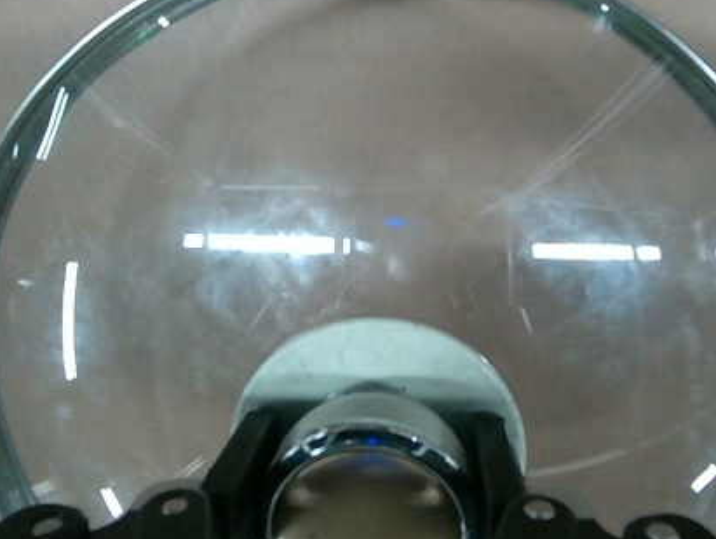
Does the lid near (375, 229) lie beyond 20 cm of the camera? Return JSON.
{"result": true}
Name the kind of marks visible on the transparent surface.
Scratches and hazy smudges
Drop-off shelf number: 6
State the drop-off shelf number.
6
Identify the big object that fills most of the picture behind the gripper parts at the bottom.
It is a large round piece of clear glass with a greenish rim, like a glass lid.
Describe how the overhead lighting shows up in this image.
The lights show up as bright white streaks reflected on a shiny surface.
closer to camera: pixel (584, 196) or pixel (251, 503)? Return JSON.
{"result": "pixel (251, 503)"}
